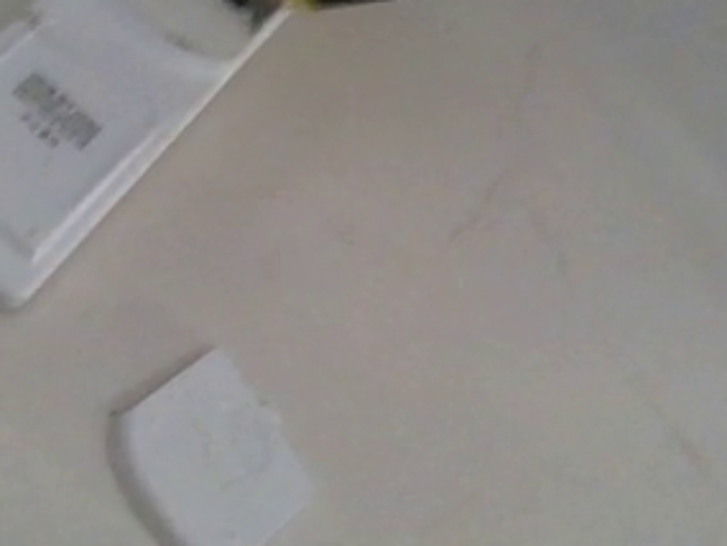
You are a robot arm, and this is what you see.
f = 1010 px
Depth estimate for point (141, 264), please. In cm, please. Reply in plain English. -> Looking through the camera, point (141, 264) is about 27.7 centimeters away.
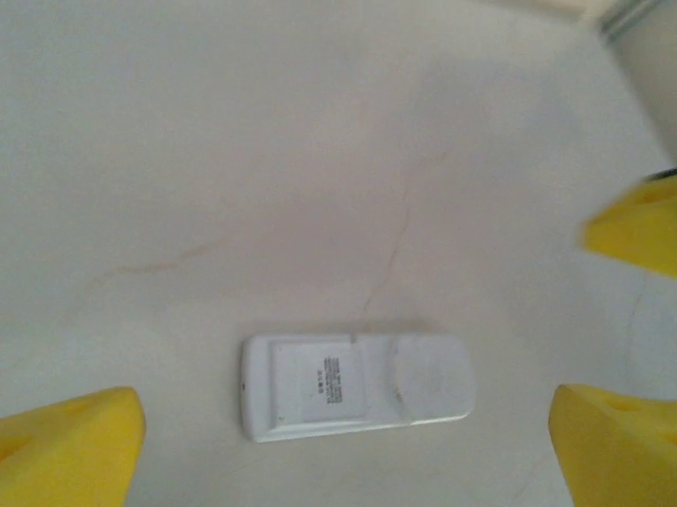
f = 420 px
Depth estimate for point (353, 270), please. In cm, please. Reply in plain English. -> Looking through the camera, point (353, 270) is about 28.1 centimeters away.
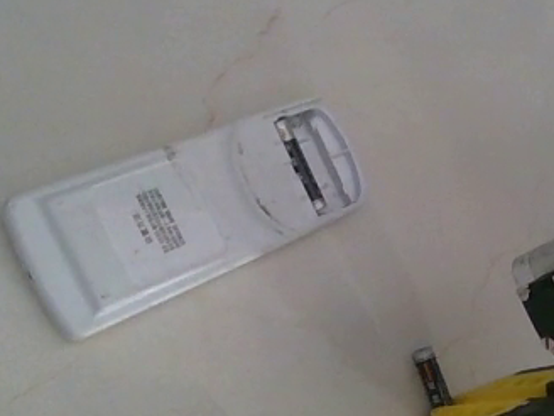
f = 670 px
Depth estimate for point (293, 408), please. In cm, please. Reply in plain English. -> Looking through the camera, point (293, 408) is about 27.6 centimeters away.
